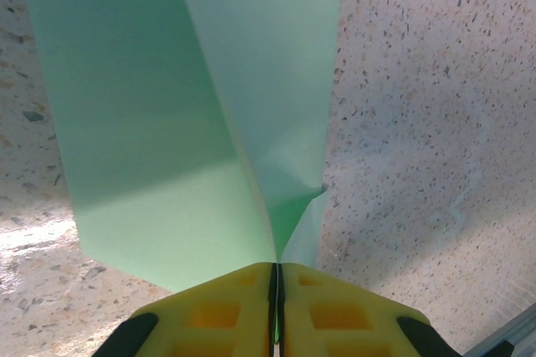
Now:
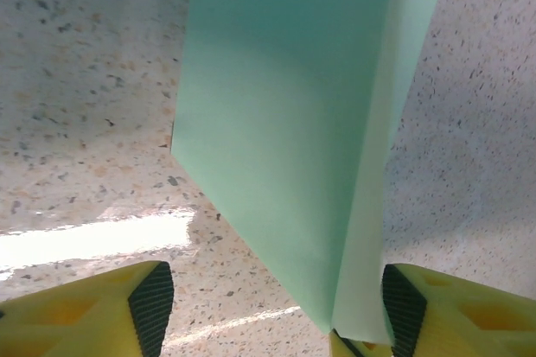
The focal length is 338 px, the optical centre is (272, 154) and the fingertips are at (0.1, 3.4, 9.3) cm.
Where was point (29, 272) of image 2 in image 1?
out of view
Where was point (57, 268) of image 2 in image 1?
out of view
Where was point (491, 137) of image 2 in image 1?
[490, 85]
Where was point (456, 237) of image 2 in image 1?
[453, 213]
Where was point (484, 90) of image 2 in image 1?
[479, 22]
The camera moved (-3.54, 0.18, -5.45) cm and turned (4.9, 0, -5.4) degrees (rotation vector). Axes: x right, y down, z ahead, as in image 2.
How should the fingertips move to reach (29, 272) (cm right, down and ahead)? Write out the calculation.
Same point in image 1: out of view, so can't triangulate
Depth ≈ 12.6 cm
Right of the camera ≈ -9.2 cm
Down from the camera ≈ 4.5 cm
Offset = (right, down, depth) − fingertips = (-9.2, 4.5, 12.6) − (0.1, 3.4, 9.3) = (-9.3, 1.1, 3.3) cm
Between the fingers? no
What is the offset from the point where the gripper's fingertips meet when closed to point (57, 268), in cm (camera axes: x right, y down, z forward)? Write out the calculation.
Same point in image 1: out of view, so can't triangulate
Depth ≈ 13.0 cm
Right of the camera ≈ -8.4 cm
Down from the camera ≈ 4.5 cm
Offset = (right, down, depth) − fingertips = (-8.4, 4.5, 13.0) − (0.1, 3.4, 9.3) = (-8.5, 1.1, 3.7) cm
Between the fingers? no
